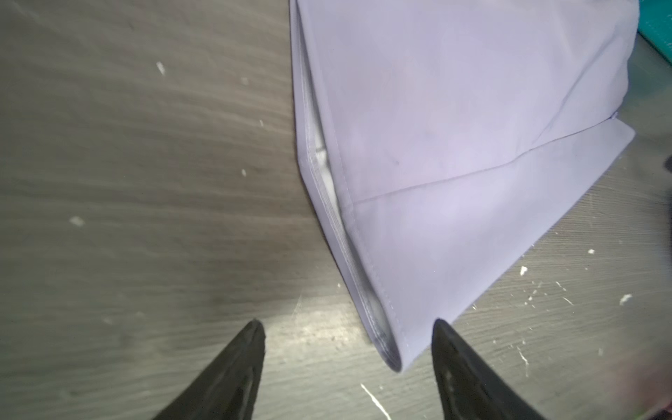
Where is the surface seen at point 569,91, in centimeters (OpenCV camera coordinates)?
(23.2, -10.6, 23.9)

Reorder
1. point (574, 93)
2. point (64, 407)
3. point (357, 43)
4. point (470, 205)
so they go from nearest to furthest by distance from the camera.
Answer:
point (64, 407)
point (357, 43)
point (470, 205)
point (574, 93)

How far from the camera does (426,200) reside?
158mm

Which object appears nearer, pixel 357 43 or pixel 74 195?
pixel 74 195

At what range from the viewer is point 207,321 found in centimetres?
11.5

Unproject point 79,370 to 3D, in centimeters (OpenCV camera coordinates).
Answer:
(-10.7, 6.4, 9.5)

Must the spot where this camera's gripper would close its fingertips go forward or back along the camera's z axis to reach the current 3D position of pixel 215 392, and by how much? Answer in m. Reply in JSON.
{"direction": "back", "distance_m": 0.030}

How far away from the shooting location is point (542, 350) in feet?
0.77

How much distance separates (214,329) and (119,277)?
46mm

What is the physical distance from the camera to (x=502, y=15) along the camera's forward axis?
0.19 metres

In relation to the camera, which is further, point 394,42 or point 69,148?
point 394,42

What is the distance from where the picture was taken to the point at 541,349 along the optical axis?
0.770 ft

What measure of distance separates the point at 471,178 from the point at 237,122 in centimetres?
16.2

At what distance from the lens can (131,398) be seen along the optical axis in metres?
0.10

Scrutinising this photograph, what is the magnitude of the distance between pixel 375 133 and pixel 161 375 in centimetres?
15.9

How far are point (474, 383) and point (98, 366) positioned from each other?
0.468ft

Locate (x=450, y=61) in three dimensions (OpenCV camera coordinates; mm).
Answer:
(77, -95, 167)

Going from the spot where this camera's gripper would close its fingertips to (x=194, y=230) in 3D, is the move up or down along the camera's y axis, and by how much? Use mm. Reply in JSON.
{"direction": "up", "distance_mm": 38}

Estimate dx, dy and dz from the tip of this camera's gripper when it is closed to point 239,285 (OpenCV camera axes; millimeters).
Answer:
(-53, -11, 26)

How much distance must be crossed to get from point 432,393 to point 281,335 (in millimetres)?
127

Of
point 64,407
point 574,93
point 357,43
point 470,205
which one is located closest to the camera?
point 64,407

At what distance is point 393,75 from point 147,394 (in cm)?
20.2

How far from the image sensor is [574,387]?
0.26 metres

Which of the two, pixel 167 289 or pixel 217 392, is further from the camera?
pixel 167 289

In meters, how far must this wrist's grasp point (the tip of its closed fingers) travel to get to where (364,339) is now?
0.07

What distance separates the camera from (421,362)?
0.558ft

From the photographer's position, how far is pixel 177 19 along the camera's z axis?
0.371 feet
